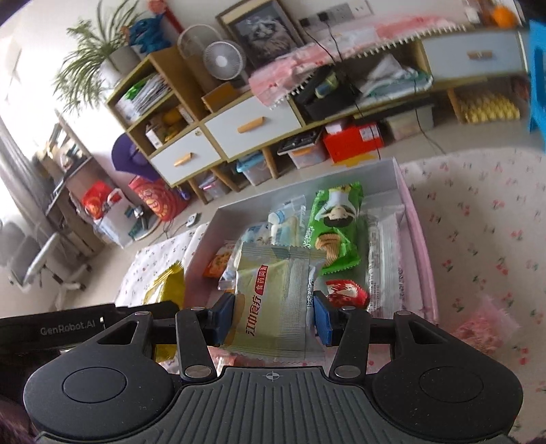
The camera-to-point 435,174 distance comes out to 260 mm.
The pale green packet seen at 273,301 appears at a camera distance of 128 mm.
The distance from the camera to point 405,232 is 220 mm.
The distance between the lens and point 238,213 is 355 mm.
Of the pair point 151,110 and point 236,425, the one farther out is point 151,110.
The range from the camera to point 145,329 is 73 mm.
